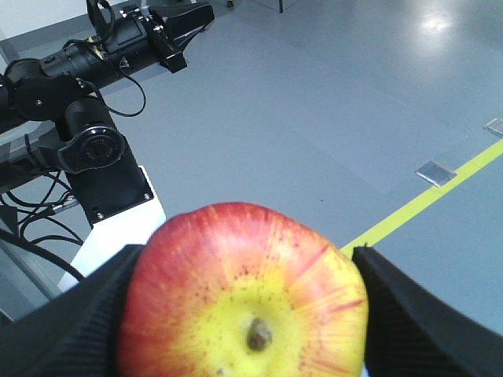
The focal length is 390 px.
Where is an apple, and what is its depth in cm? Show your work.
Location: (240, 292)
Edge pixels: (128, 289), (365, 289)
Span in pixels = 365 - 128 = 237 px
Real span ~ 6.1 cm
Depth = focal length * real span / span in pixels = 390 * 6.1 / 237 = 10.0 cm
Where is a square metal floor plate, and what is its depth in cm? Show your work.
Location: (432, 172)
Edge pixels: (422, 166), (448, 181)
Span in pixels = sqrt((448 - 422)**2 + (181 - 166)**2) = 30 px
Real span ~ 11.9 cm
Depth = focal length * real span / span in pixels = 390 * 11.9 / 30 = 154.7 cm
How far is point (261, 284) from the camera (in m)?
0.096
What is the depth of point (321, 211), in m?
1.535
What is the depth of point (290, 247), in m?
0.102
